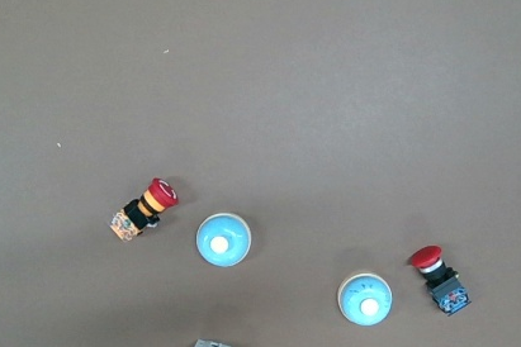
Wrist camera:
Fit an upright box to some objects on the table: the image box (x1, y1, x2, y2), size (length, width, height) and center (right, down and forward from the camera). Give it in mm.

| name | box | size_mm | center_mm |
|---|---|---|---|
| blue round cap | [196, 213, 251, 267] | [58, 58, 39] | [-40, 75, 566] |
| small toy figure | [109, 177, 179, 241] | [80, 37, 30] | [-131, 43, 575] |
| blue round cap | [337, 274, 393, 325] | [57, 53, 38] | [121, 145, 560] |
| small toy figure | [411, 246, 470, 315] | [84, 37, 33] | [210, 124, 556] |

